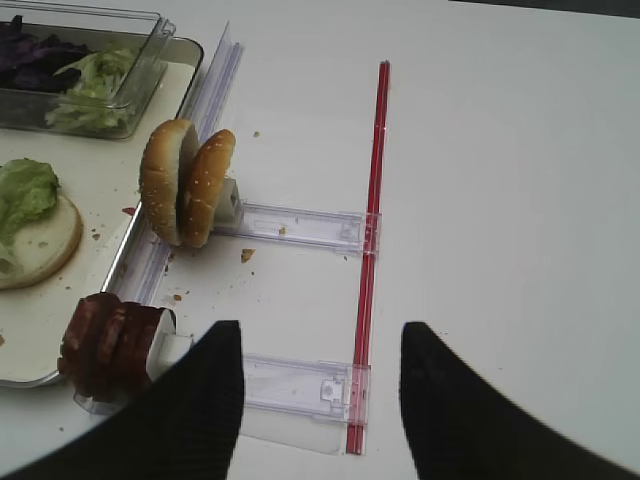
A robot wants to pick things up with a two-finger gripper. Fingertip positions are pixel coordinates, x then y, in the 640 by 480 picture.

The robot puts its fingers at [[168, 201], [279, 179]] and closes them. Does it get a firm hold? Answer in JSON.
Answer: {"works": false, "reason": "finger_hits_object"}

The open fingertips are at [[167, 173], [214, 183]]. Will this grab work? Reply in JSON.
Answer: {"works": false, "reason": "too_narrow"}

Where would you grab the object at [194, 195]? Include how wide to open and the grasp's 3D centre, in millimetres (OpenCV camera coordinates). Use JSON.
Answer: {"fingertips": [[133, 183], [248, 162]], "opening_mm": 81, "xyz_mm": [-93, -37, 350]}

